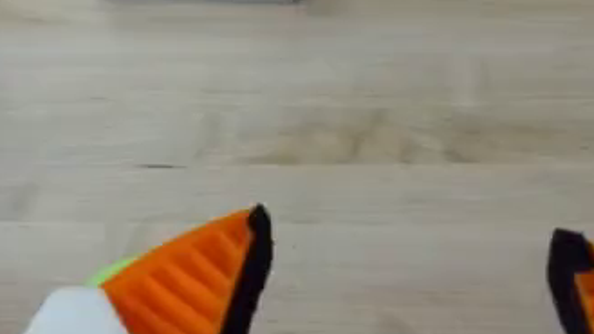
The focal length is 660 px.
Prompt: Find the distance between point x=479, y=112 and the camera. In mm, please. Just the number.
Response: 465

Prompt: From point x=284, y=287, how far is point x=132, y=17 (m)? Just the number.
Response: 0.280

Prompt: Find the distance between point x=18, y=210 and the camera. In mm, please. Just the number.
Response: 525

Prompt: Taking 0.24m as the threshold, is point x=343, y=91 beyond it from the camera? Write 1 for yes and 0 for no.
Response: 1

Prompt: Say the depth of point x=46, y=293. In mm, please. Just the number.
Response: 488

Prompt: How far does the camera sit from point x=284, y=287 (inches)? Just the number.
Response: 17.5

